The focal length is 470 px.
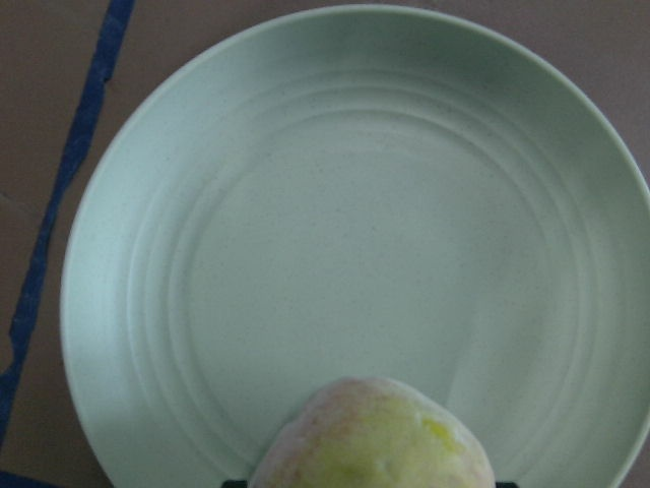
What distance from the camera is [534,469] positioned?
18.9 centimetres

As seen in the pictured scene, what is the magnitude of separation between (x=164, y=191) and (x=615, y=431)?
0.658 feet

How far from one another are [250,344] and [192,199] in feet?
0.211

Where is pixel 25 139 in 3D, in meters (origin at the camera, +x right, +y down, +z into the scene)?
(-0.128, -0.044, 0.199)

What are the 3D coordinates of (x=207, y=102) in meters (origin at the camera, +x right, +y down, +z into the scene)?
(-0.045, -0.054, 0.180)

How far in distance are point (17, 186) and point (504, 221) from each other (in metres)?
0.206

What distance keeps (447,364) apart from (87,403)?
0.463 feet

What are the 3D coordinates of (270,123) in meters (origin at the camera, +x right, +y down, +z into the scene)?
(-0.023, -0.049, 0.193)

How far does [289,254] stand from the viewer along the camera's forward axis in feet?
0.642

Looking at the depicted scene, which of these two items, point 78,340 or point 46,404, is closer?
point 78,340

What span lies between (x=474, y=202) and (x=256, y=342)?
108 mm

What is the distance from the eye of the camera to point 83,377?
0.176 metres

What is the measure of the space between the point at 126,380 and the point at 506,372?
154mm

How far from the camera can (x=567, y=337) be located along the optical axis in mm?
193

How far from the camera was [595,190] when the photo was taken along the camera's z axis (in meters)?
0.186

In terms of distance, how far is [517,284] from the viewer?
0.642ft

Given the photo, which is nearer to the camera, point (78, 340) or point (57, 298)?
point (78, 340)

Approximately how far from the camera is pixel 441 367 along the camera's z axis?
0.641 ft

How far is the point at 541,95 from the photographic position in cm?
18.1

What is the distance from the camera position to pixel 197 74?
0.563 ft
